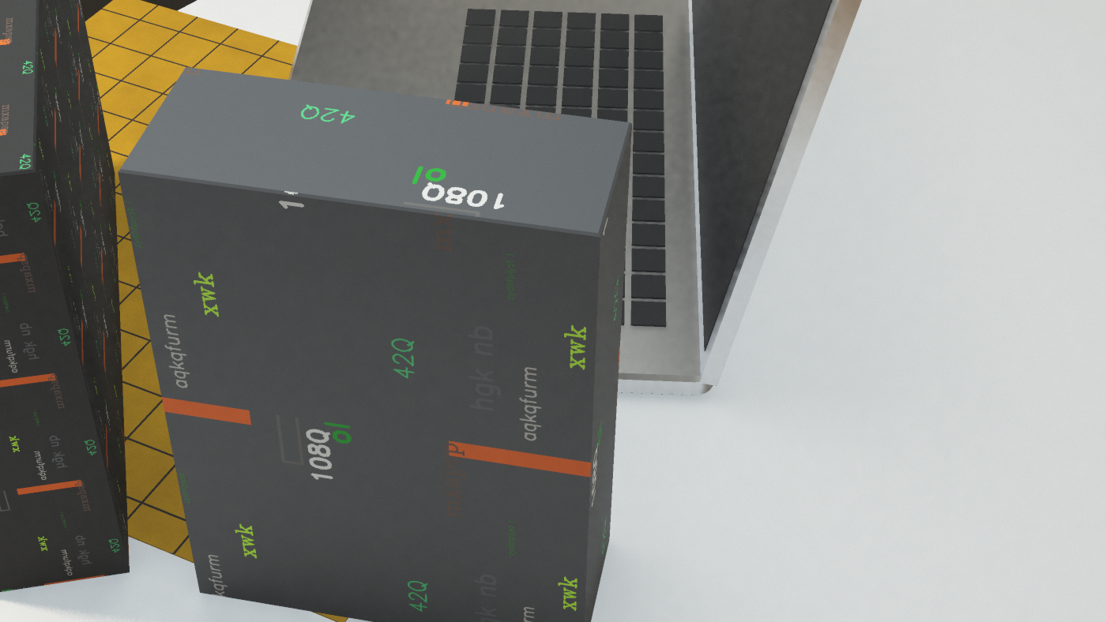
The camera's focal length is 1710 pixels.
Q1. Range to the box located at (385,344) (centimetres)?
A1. 56.0 centimetres

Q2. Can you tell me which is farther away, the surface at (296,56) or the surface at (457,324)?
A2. the surface at (296,56)

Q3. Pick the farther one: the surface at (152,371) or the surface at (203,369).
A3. the surface at (152,371)

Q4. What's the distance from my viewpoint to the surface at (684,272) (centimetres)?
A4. 80.3 centimetres

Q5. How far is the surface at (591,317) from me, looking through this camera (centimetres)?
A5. 53.5 centimetres

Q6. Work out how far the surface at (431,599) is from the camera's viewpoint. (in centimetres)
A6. 64.5 centimetres

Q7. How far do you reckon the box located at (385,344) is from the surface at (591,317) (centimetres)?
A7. 7.2 centimetres

